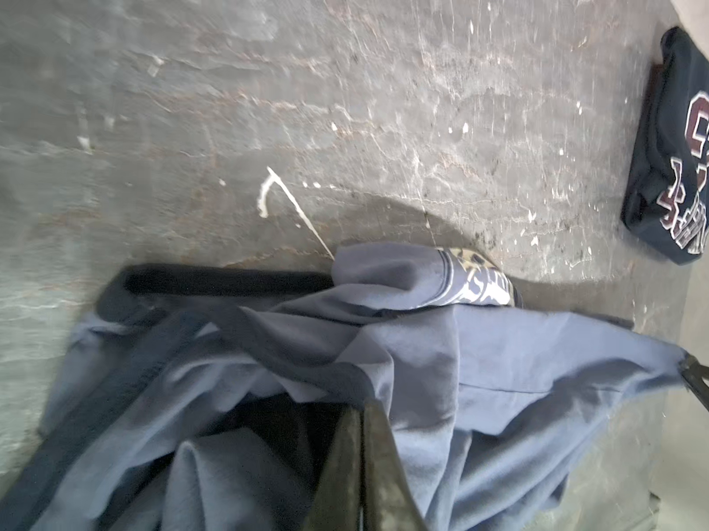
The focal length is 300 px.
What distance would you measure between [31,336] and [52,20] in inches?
4.69

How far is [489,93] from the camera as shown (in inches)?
9.20

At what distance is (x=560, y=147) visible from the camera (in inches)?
11.32

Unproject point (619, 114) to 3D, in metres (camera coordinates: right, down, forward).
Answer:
(0.315, -0.168, 0.338)

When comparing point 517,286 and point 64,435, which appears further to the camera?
point 517,286

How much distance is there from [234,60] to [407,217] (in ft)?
0.431

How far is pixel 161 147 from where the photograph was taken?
0.458 feet

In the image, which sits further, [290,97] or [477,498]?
[477,498]

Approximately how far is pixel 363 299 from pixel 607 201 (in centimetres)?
36.9

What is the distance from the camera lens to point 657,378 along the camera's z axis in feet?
0.976

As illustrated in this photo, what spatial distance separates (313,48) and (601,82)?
0.336m

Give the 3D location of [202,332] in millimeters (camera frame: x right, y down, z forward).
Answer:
(-68, 28, 137)

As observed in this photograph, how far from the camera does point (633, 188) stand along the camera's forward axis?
360mm

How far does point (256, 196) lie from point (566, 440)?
0.315 metres

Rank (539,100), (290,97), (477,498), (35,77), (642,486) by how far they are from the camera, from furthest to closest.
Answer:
(642,486)
(539,100)
(477,498)
(290,97)
(35,77)

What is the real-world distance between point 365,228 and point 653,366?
33.7 cm

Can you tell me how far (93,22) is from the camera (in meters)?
0.124

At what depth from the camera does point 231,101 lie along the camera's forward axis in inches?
5.93

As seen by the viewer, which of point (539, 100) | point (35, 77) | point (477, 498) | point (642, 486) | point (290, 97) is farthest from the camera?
point (642, 486)

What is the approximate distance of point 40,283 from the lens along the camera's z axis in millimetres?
127

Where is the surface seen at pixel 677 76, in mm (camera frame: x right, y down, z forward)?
(396, -216, 344)

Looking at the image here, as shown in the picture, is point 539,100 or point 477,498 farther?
point 539,100

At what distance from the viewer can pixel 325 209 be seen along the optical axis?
7.07 inches
